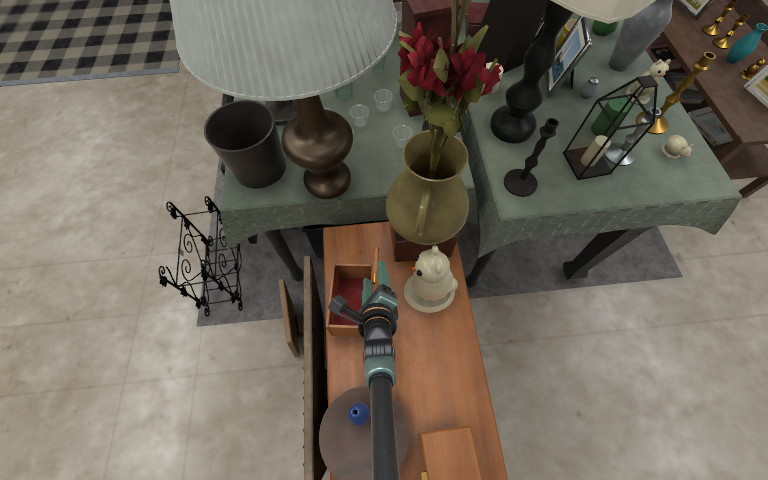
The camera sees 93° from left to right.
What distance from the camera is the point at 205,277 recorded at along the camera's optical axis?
137.2 centimetres

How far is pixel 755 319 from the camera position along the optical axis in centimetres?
165.2

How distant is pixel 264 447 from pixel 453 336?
39.15 inches

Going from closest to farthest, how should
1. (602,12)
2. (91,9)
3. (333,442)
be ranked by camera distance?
(602,12) → (333,442) → (91,9)

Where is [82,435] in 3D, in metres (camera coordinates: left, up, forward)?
(1.219, -0.791, 1.478)

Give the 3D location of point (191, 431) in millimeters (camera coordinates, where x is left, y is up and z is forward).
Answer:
(779, -775, 1479)

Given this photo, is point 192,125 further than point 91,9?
No

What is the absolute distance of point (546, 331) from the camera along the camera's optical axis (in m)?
1.641

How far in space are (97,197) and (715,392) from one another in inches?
122.66

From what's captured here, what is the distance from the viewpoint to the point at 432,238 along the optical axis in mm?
846

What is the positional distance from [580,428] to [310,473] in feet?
3.813

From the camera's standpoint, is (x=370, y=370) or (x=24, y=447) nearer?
(x=370, y=370)

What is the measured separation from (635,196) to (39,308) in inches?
98.19

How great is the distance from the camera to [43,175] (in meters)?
2.083

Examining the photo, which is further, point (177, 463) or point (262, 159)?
point (177, 463)

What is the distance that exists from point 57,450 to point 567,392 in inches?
81.77

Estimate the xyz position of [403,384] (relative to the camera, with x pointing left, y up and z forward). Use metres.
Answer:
(-0.049, -0.361, 0.913)

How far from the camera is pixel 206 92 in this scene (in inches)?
93.46

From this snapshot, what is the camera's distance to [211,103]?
2.327m

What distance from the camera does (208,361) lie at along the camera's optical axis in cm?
160.3

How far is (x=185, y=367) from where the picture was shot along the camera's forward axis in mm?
1592

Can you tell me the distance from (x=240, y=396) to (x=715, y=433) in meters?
1.923

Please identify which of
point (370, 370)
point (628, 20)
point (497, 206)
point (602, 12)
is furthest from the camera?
point (628, 20)
